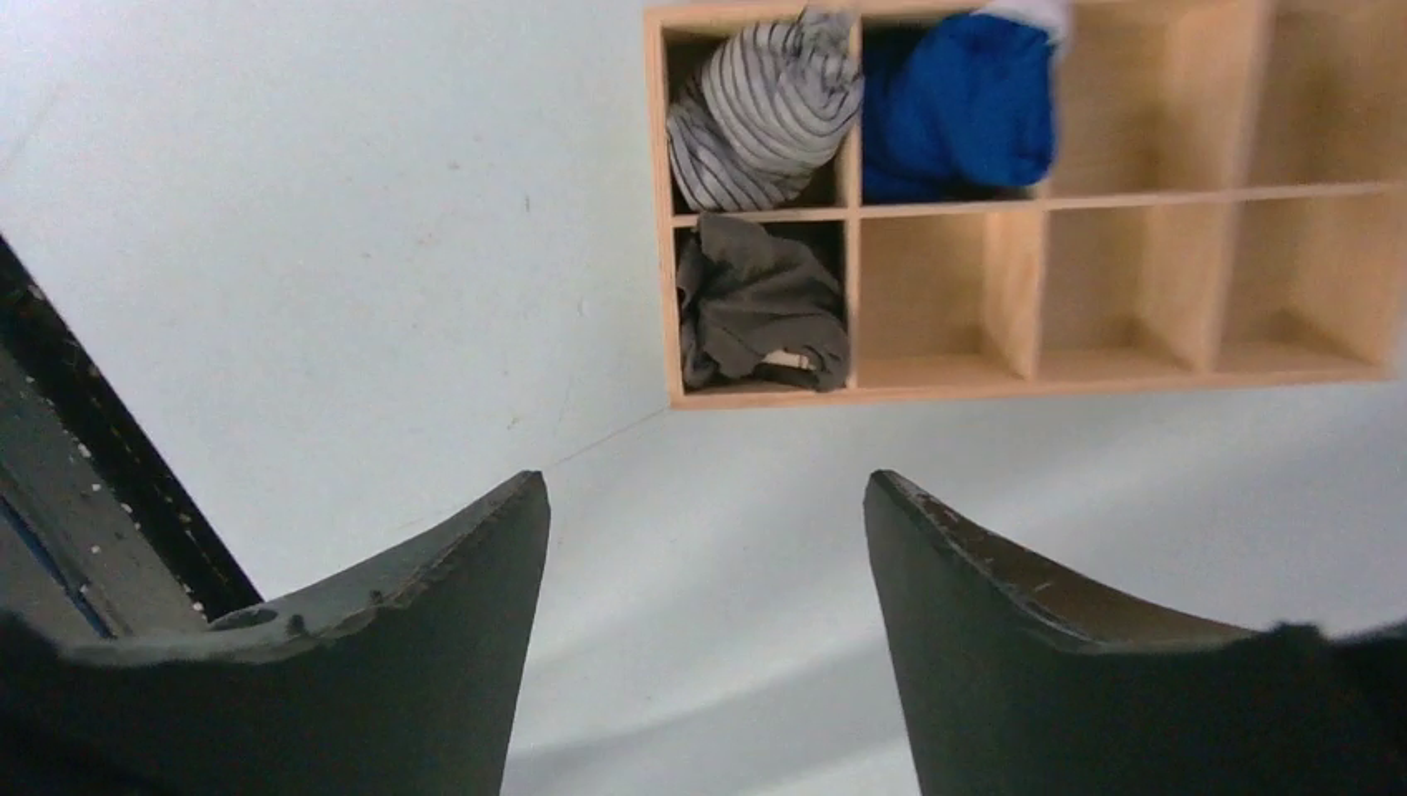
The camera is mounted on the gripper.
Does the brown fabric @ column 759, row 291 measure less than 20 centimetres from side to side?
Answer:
Yep.
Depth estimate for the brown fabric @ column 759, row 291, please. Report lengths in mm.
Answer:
The depth is 283 millimetres.
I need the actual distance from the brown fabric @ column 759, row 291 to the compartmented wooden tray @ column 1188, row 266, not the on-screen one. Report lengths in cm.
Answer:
18.4 centimetres or so.
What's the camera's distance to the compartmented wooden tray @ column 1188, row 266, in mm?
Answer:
Roughly 299 millimetres from the viewpoint.
